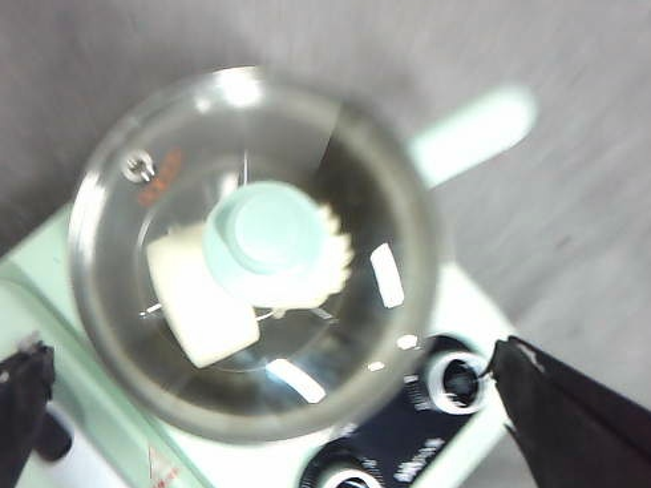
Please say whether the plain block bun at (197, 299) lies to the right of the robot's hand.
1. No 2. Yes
1
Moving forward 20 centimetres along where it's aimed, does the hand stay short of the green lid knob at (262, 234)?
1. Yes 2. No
2
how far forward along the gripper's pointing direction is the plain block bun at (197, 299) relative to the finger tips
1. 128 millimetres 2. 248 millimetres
1
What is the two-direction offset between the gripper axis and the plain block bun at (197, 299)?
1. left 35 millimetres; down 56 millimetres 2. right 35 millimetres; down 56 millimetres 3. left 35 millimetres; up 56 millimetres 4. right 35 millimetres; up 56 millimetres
1
